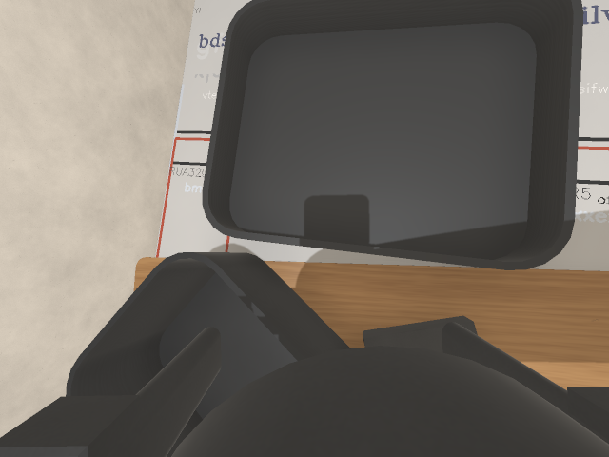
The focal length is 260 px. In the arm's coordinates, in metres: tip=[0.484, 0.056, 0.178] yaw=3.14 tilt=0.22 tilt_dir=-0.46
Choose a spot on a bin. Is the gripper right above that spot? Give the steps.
Bin: at (194, 307)
Spot straight below the gripper: (344, 302)
Offset right in the picture ~ -0.147 m
Offset up in the picture ~ -0.007 m
Picture right, in the arm's axes = (cos(yaw), sin(yaw)) = (cos(3.14), sin(3.14)) = (-1.000, 0.002)
Picture up, in the arm's axes = (-sin(yaw), cos(yaw)) = (-0.002, -1.000)
Move = offset right * picture right + offset up * picture up = -0.147 * (-1.000, 0.002) + (-0.007) * (-0.002, -1.000) = (0.147, 0.007) m
New position = tip + move = (0.484, 0.056) + (0.147, 0.007) = (0.631, 0.063) m
Length of the move = sqrt(0.147**2 + 0.007**2) = 0.147 m
Lined up (within 0.02 m)? 0.147 >= 0.02, so no
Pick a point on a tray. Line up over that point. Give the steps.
Tray: at (400, 129)
Spot straight below the gripper: (344, 302)
Offset right in the picture ~ 0.056 m
Offset up in the picture ~ 0.154 m
Picture right, in the arm's axes = (cos(yaw), sin(yaw)) = (cos(3.14), sin(3.14)) = (-1.000, 0.002)
Picture up, in the arm's axes = (-sin(yaw), cos(yaw)) = (-0.002, -1.000)
Move = offset right * picture right + offset up * picture up = 0.056 * (-1.000, 0.002) + 0.154 * (-0.002, -1.000) = (-0.056, -0.154) m
New position = tip + move = (0.484, 0.056) + (-0.056, -0.154) = (0.428, -0.098) m
Length of the move = sqrt((-0.056)**2 + (-0.154)**2) = 0.164 m
Lined up before moving (within 0.02 m)? 0.164 >= 0.02, so no
